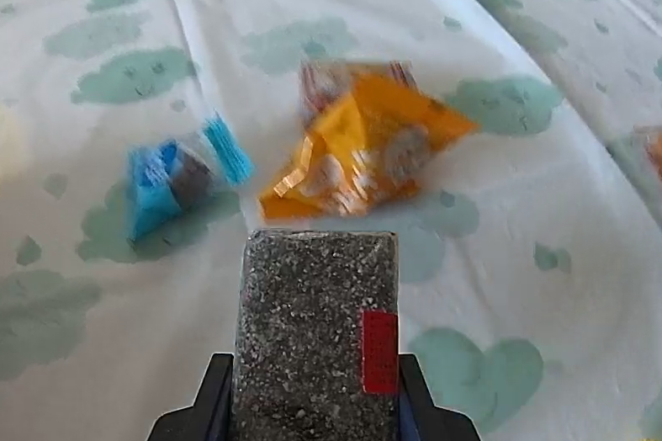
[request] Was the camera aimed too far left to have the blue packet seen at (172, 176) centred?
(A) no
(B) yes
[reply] A
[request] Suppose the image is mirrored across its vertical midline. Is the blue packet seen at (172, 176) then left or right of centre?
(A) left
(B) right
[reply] B
